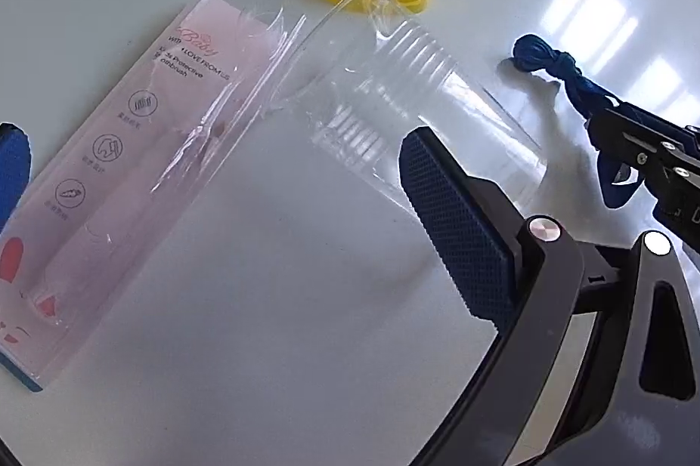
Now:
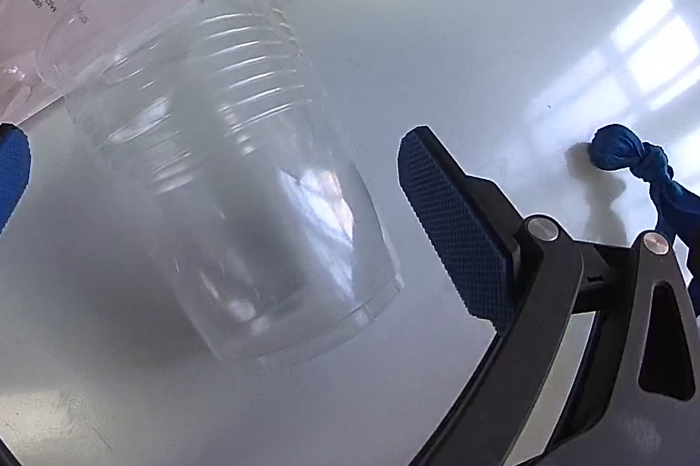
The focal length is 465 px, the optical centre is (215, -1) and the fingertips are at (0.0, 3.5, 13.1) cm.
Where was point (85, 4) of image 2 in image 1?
[223, 68]
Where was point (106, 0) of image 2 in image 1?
[244, 57]
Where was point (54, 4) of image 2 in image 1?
[197, 71]
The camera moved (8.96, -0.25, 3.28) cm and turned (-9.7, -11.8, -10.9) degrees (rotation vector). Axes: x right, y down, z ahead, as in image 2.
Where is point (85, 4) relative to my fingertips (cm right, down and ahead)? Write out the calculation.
In image 1: (223, 68)
Lens distortion: small
Corrected for the turn = (223, 68) rotated by (9.7, 11.8, 10.9) degrees = (314, -1)
Shift in x = 314 − 85 = 229 px
Pixels from centre = 314 − 215 = 99 px
Depth = (focal length × move right − pixels from centre × move ahead) / shift = (465 × 8.96 − 99 × 3.28) / 229 = (4166.4 − 324.72) / 229 = 3841.68 / 229 = 16.8 cm
Right of the camera = (x − centre x) × depth / focal length = (85 − 215) × 16.8 / 465 = -4.7 cm
Down from the camera = (y − centre y) × depth / focal length = (4 − (-1)) × 16.8 / 465 = 0.2 cm
Offset = (right, down, depth) − fingertips = (-4.7, 0.2, 16.8) − (0.0, 3.5, 13.1) = (-4.7, -3.3, 3.7) cm
Between the fingers? no
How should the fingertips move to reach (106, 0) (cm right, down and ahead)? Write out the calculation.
In image 1: (244, 57)
Lens distortion: small
Corrected for the turn = (244, 57) rotated by (9.7, 11.8, 10.9) degrees = (337, -7)
Shift in x = 337 − 106 = 231 px
Pixels from centre = 337 − 215 = 122 px
Depth = (focal length × move right − pixels from centre × move ahead) / shift = (465 × 8.96 − 122 × 3.28) / 231 = (4166.4 − 400.16) / 231 = 3766.24 / 231 = 16.3 cm
Right of the camera = (x − centre x) × depth / focal length = (106 − 215) × 16.3 / 465 = -3.8 cm
Down from the camera = (y − centre y) × depth / focal length = (0 − (-1)) × 16.3 / 465 = 0.0 cm
Offset = (right, down, depth) − fingertips = (-3.8, 0.0, 16.3) − (0.0, 3.5, 13.1) = (-3.8, -3.5, 3.2) cm
Between the fingers? no
